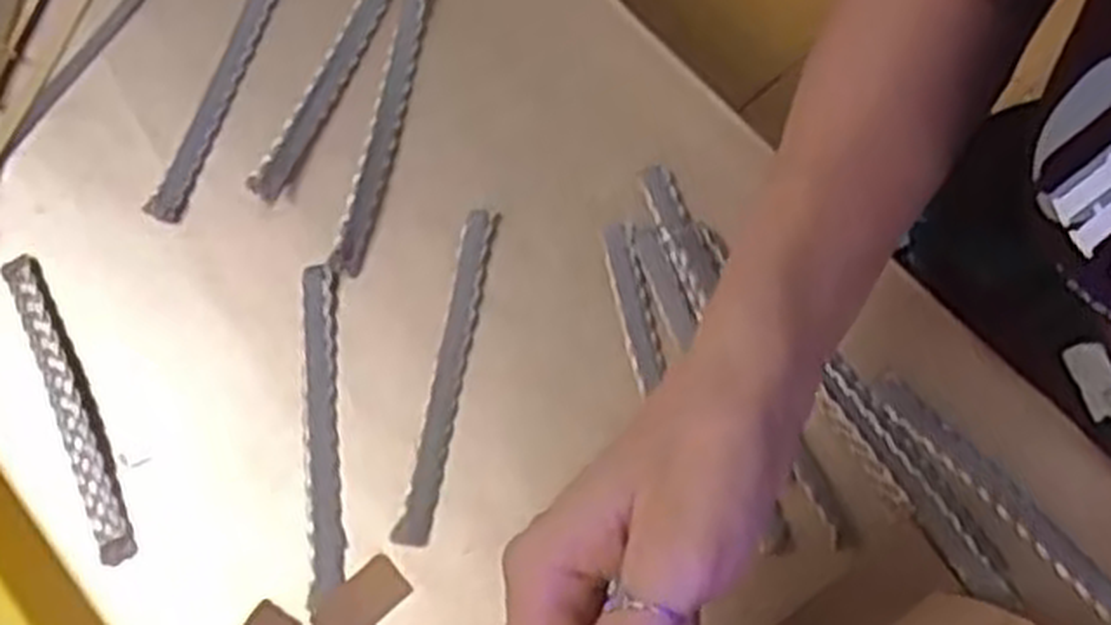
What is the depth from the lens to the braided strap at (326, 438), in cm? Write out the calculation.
Opposite edges: (322, 263), (326, 593)
Physical span across the view ~ 13.4 cm
Span in pixels = sqrt((326 - 322)**2 + (593 - 263)**2) = 330 px
Focal length ~ 1130 px
Distance = focal length * physical span / span in pixels = 1130 * 13.4 / 330 = 45.9 cm
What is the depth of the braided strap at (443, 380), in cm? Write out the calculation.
Opposite edges: (487, 210), (408, 546)
Physical span across the view ~ 14.1 cm
Span in pixels = sqrt((487 - 408)**2 + (546 - 210)**2) = 345 px
Distance = focal length * physical span / span in pixels = 1130 * 14.1 / 345 = 46.2 cm
